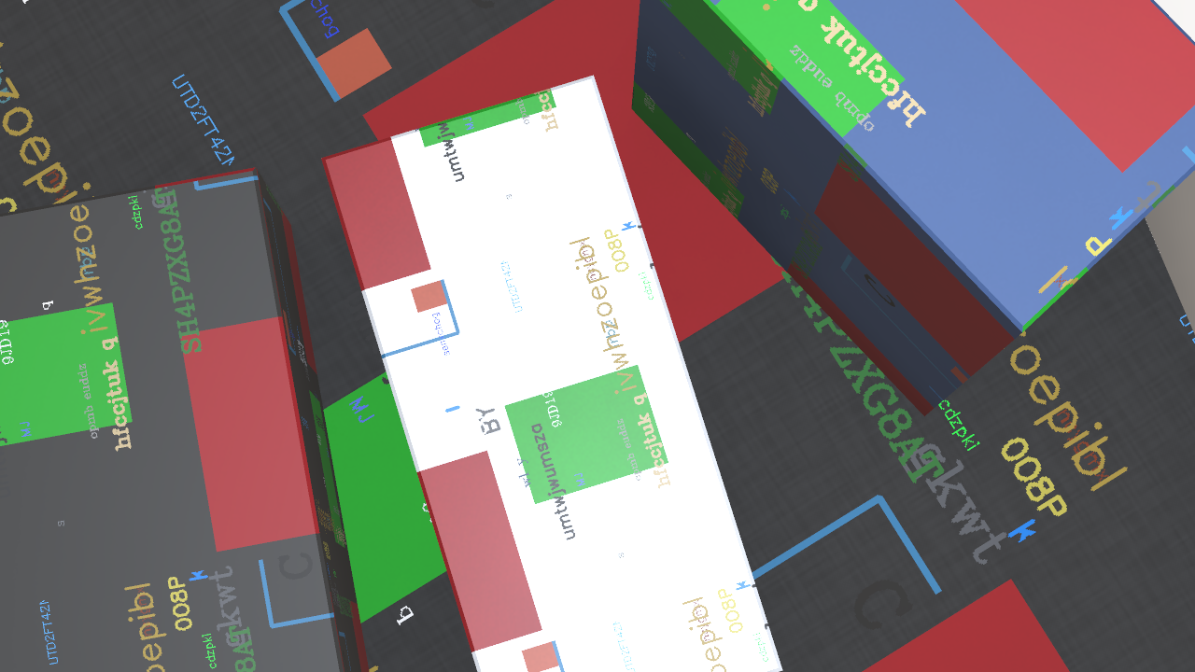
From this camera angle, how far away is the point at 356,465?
2.225 ft

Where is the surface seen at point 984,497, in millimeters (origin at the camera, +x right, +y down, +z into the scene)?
(91, 38, 678)

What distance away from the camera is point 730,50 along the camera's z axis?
54.9cm

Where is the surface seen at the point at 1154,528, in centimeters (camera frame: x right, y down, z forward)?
(13.1, 4.5, 67.7)

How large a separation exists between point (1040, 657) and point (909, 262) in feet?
0.488

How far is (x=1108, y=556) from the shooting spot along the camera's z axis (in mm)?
676

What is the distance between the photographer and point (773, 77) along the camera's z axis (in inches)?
21.09

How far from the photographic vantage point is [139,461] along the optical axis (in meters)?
0.603

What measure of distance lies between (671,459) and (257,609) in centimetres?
9.1

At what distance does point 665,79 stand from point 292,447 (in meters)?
0.113

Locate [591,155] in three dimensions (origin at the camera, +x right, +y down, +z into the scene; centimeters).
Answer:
(-0.1, -3.8, 61.0)

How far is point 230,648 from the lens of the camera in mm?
598

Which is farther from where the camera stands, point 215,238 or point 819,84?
point 215,238

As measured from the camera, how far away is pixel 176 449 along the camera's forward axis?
0.603m

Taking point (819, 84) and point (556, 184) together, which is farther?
point (556, 184)

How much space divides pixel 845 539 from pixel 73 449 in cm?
18.4

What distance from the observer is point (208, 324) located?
23.87 inches

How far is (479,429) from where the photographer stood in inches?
23.73

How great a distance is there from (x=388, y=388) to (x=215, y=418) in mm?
83

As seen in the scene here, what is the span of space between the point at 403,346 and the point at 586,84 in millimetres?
68

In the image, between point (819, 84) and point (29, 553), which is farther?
point (29, 553)
